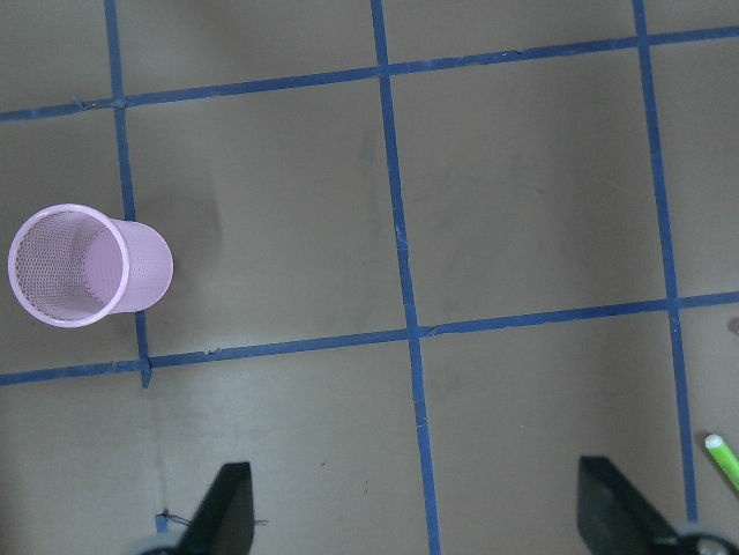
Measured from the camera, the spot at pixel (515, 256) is 48.7 cm away.
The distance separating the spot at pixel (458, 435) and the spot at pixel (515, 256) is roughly 17.2 cm.
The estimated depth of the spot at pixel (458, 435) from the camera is 48.8 cm.
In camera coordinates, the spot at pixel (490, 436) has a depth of 48.8 cm.
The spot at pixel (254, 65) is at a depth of 48.7 cm.
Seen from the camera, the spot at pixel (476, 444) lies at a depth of 48.8 cm.
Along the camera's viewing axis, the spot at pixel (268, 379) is 48.8 cm out.
